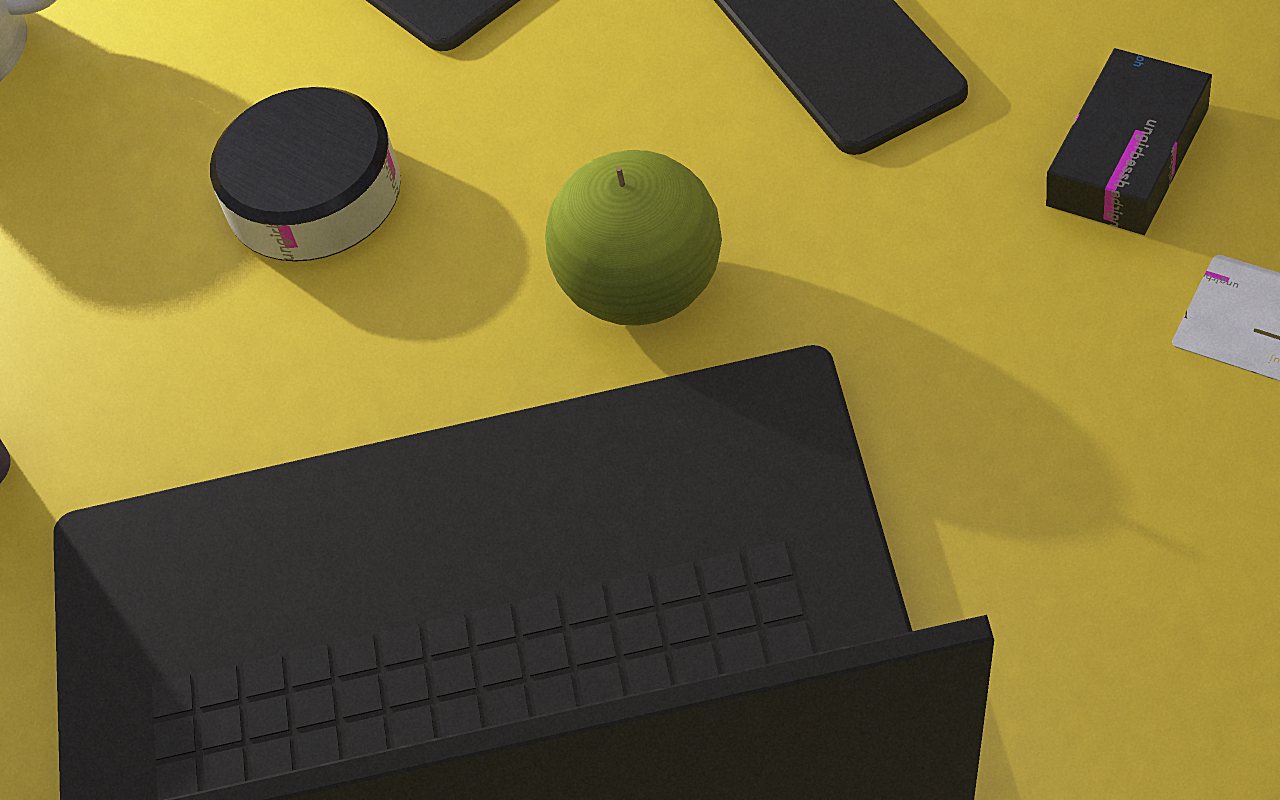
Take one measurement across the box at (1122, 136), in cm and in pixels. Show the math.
Real span ~ 5.0 cm
Edges: (1078, 114), (1179, 165)
Apparent span = sqrt((1179 - 1078)**2 + (165 - 114)**2) = 113 px
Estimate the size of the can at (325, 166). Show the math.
Real span ~ 8.3 cm
Edges: (219, 202), (391, 145)
Apparent span = sqrt((391 - 219)**2 + (202 - 145)**2) = 181 px
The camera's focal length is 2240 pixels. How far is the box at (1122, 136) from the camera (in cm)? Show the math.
Depth = focal length * real span / apparent span = 2240 * 5.0 / 113 = 99.1 cm
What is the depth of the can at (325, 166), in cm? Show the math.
Depth = focal length * real span / apparent span = 2240 * 8.3 / 181 = 102.7 cm
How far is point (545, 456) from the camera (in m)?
0.950
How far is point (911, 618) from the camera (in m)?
0.896
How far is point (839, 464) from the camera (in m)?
0.928
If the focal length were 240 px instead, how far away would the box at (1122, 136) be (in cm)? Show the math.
Depth = focal length * real span / apparent span = 240 * 5.0 / 113 = 10.6 cm
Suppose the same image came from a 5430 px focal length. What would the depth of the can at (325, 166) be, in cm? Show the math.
Depth = focal length * real span / apparent span = 5430 * 8.3 / 181 = 249.0 cm
